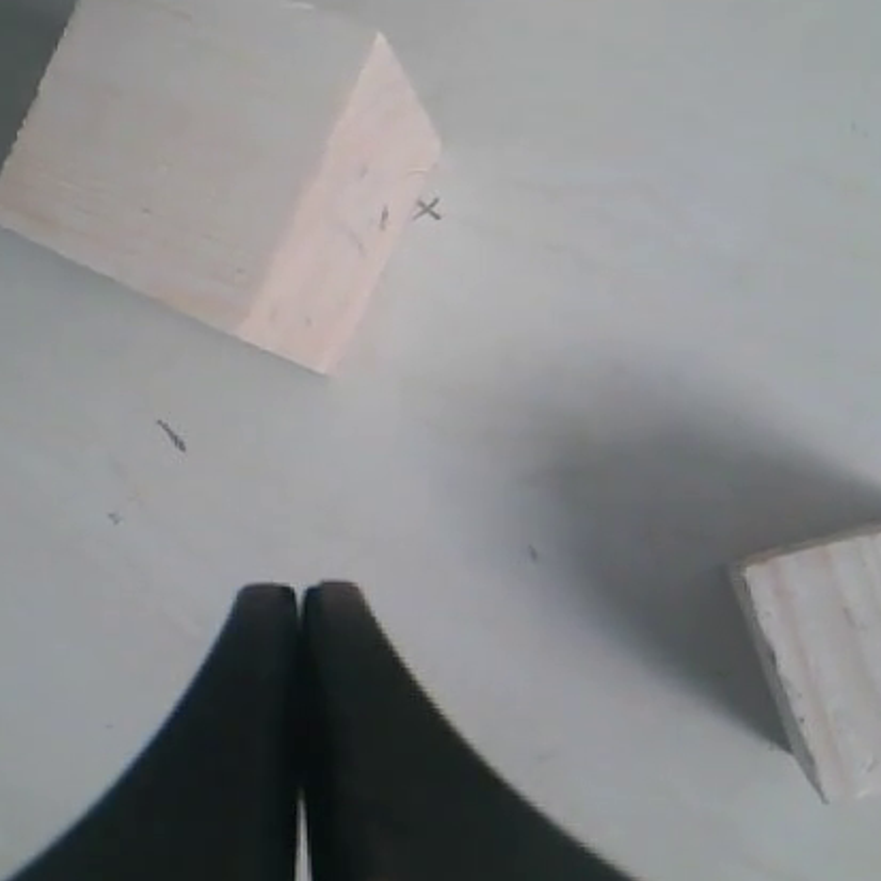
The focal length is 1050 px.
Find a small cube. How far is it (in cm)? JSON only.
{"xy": [227, 150], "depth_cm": 25.1}
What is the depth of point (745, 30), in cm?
29.4
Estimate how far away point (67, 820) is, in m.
0.332
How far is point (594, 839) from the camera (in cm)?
28.0
